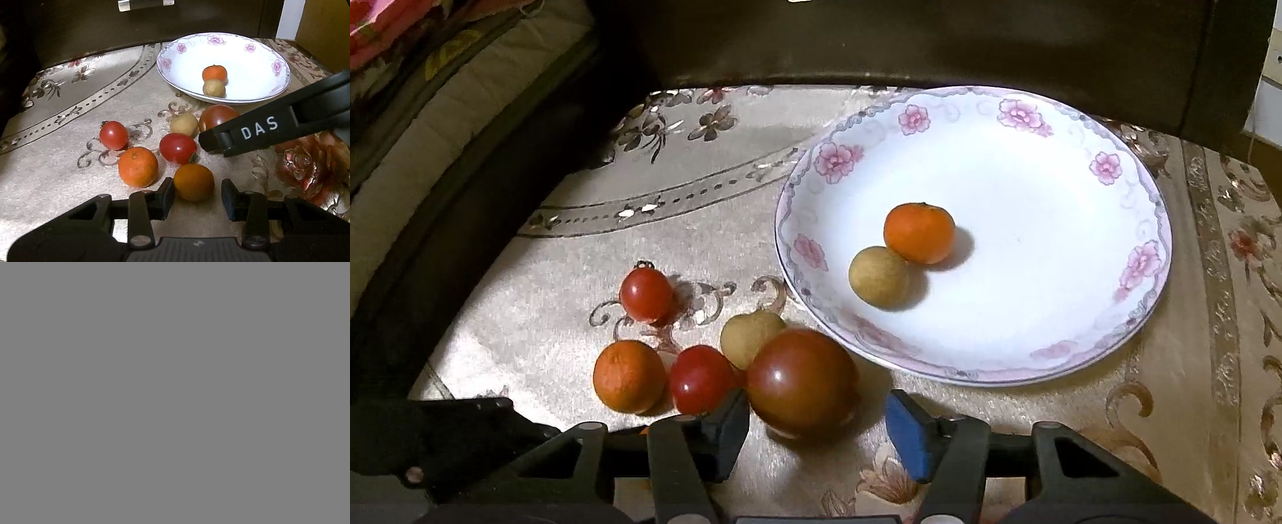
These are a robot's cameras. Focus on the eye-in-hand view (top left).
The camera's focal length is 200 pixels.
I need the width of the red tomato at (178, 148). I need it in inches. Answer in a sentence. From the image, the width of the red tomato at (178, 148) is estimated at 1.3in.
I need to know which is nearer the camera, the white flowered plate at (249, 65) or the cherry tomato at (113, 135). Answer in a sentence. Comparing the white flowered plate at (249, 65) with the cherry tomato at (113, 135), the nearer to the camera is the cherry tomato.
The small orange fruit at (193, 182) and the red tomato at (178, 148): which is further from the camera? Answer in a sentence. When the small orange fruit at (193, 182) and the red tomato at (178, 148) are compared by camera distance, the farther is the red tomato.
